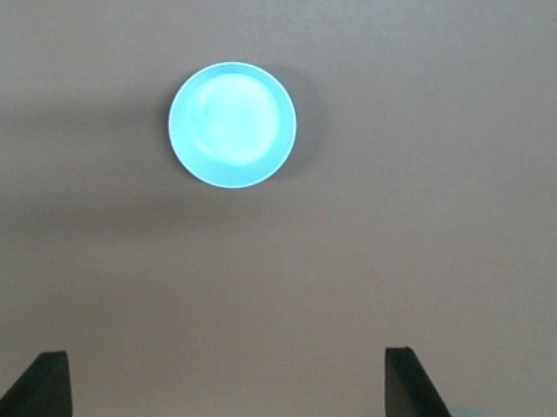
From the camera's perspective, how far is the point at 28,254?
1.860 ft

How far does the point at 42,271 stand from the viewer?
0.573 m

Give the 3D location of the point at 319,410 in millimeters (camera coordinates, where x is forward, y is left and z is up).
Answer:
(639, -47, -233)

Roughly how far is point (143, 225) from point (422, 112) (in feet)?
1.025

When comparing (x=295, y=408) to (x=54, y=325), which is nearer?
(x=54, y=325)

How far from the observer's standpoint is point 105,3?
49.6 cm

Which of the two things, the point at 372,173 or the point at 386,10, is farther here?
the point at 372,173

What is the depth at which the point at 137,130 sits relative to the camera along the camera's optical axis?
0.535m

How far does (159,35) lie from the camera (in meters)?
0.508

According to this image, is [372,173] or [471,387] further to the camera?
[471,387]

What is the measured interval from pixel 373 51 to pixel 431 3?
7.3 cm

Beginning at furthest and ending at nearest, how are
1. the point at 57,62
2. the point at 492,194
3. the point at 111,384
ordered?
the point at 111,384, the point at 492,194, the point at 57,62

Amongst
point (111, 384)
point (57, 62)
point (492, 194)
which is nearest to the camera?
point (57, 62)

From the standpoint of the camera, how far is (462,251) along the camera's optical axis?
0.591 metres

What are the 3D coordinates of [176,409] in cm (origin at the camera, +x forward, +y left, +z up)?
(63.0, 11.8, -23.0)

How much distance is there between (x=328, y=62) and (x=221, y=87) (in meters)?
0.109

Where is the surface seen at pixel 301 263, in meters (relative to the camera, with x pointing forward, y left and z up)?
(0.585, -0.025, -0.058)

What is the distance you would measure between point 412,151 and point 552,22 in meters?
0.186

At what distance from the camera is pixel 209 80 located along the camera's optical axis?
0.513m

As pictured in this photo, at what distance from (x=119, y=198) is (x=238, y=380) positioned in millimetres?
247

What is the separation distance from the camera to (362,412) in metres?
0.642

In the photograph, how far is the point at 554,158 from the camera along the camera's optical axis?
0.565 m

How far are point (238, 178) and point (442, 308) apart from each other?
10.77 inches
